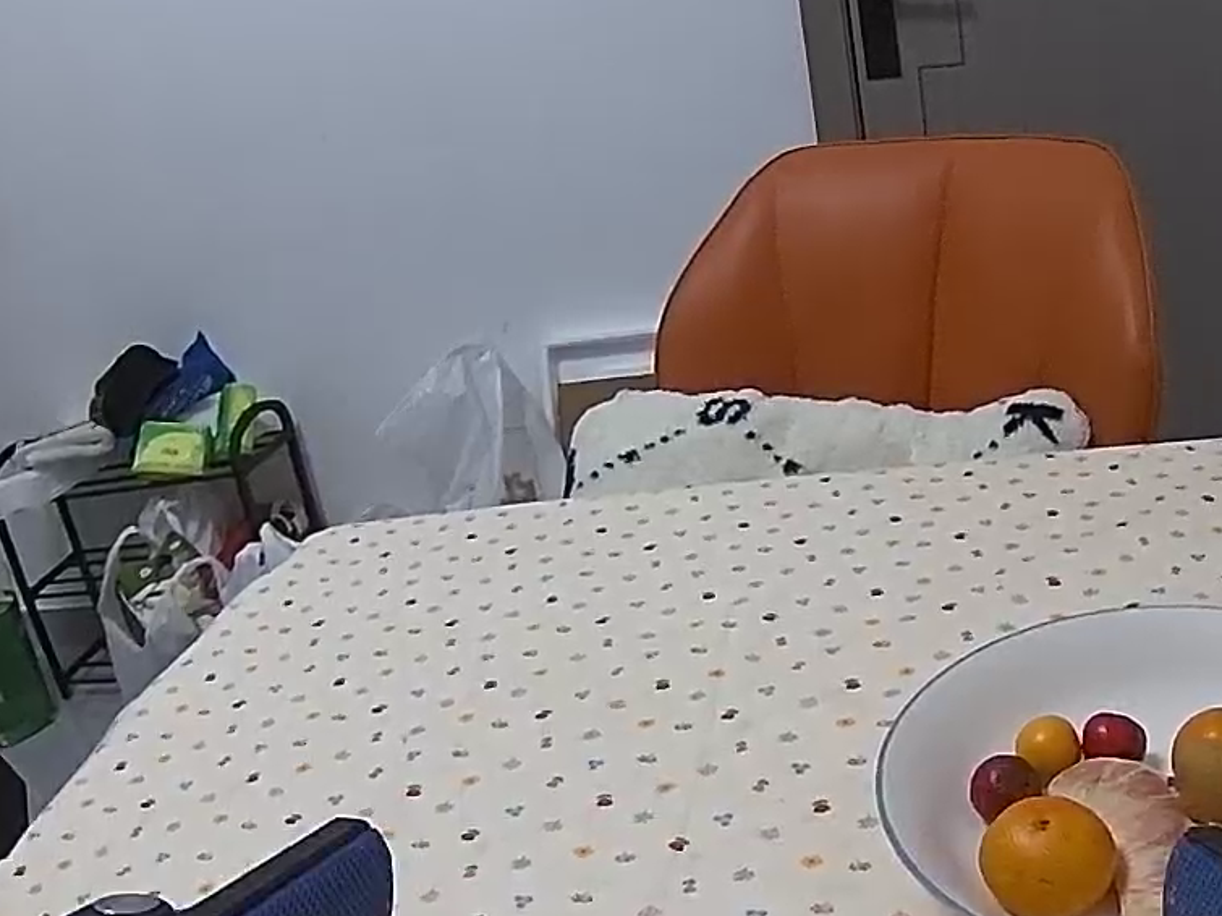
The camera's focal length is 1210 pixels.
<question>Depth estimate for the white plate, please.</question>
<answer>That's 47.1 cm.</answer>
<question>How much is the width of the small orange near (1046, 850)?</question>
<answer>That'd be about 4.2 cm.</answer>
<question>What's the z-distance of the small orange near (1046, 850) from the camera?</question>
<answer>Its depth is about 36.2 cm.</answer>
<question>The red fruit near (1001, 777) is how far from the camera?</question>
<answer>Close to 41.4 cm.</answer>
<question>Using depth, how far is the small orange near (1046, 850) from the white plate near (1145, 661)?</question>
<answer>That's roughly 13.6 cm.</answer>
